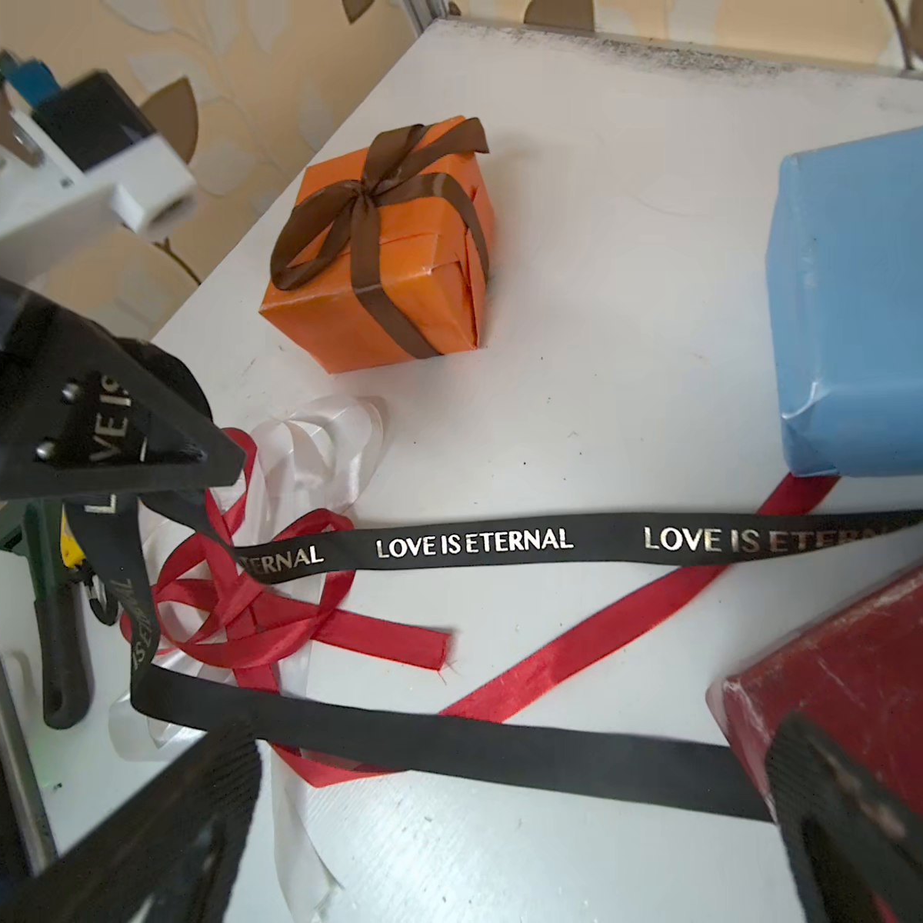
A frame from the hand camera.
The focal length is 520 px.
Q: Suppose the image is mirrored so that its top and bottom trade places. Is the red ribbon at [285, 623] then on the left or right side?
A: Left.
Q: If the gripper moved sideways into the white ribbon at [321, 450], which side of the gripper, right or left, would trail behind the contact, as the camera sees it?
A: Right.
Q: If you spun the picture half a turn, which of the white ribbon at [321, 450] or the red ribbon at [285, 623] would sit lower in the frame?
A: The white ribbon.
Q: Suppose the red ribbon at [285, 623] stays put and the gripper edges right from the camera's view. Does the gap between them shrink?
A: No.
